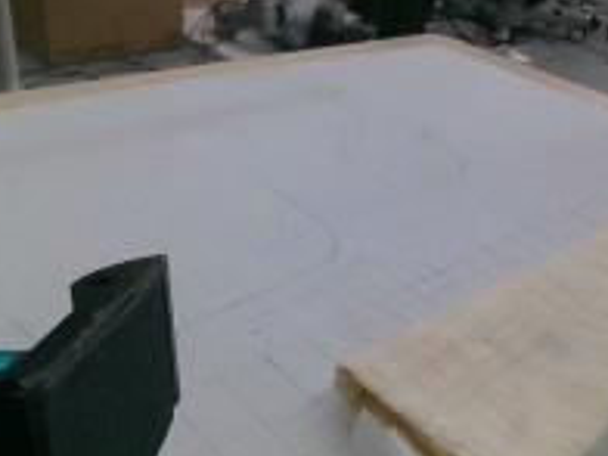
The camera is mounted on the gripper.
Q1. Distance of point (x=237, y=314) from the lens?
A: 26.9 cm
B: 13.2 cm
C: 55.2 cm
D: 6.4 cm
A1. A

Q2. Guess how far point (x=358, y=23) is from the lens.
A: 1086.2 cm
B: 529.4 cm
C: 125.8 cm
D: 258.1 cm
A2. D

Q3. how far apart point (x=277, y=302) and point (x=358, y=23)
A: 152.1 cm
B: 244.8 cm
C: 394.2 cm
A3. B

